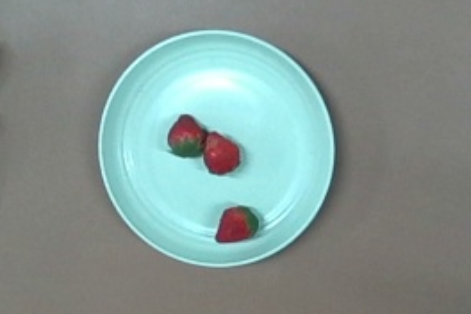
Please work out how wide the mint-green plate at pixel 241,86 is.
19.9 centimetres
please estimate depth for the red strawberry at pixel 238,225
58.6 centimetres
